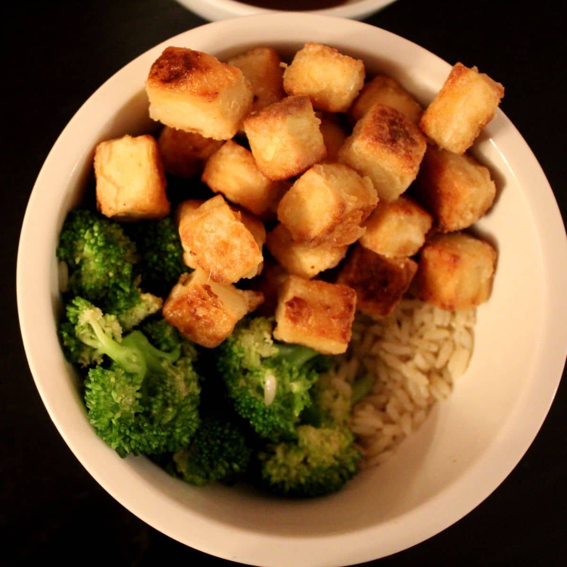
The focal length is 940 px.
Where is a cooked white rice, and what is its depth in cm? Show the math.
Location: (403, 371)
Endpoints: (362, 465), (441, 309)
Apparent span = √((441 − 362)² + (465 − 309)²) = 175 px
Real span ≈ 5.4 cm
Depth = focal length × real span / apparent span = 940 × 5.4 / 175 = 29.0 cm
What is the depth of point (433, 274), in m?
0.279
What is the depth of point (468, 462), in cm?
26.0
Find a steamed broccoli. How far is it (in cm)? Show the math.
Location: (133, 383)
Endpoints: (71, 301), (184, 445)
Apparent span = √((184 − 71)² + (445 − 301)²) = 183 px
Real span ≈ 4.9 cm
Depth = focal length × real span / apparent span = 940 × 4.9 / 183 = 25.2 cm
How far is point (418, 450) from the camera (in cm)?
28.2
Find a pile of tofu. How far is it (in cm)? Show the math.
Location: (307, 190)
Endpoints: (94, 167), (485, 210)
Apparent span = √((485 − 94)² + (210 − 167)²) = 393 px
Real span ≈ 11.0 cm
Depth = focal length × real span / apparent span = 940 × 11.0 / 393 = 26.3 cm
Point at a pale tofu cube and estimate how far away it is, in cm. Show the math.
Location: (198, 93)
Endpoints: (149, 73), (245, 114)
Apparent span = √((245 − 149)² + (114 − 73)²) = 104 px
Real span ≈ 2.8 cm
Depth = focal length × real span / apparent span = 940 × 2.8 / 104 = 25.3 cm
